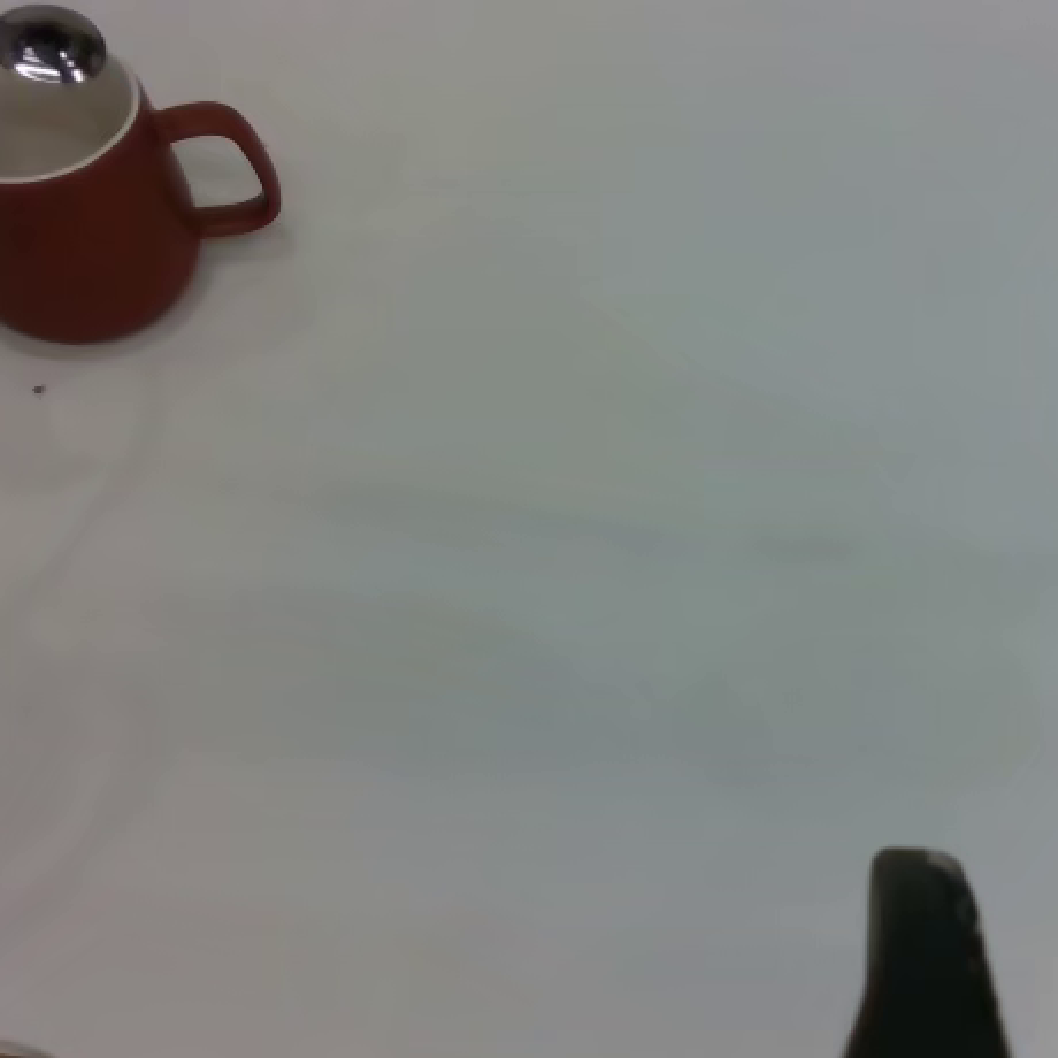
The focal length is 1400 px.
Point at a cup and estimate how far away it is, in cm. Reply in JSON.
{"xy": [83, 228], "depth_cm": 50.3}
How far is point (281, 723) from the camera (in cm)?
48.6
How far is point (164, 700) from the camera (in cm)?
48.7
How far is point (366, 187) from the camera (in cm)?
61.2
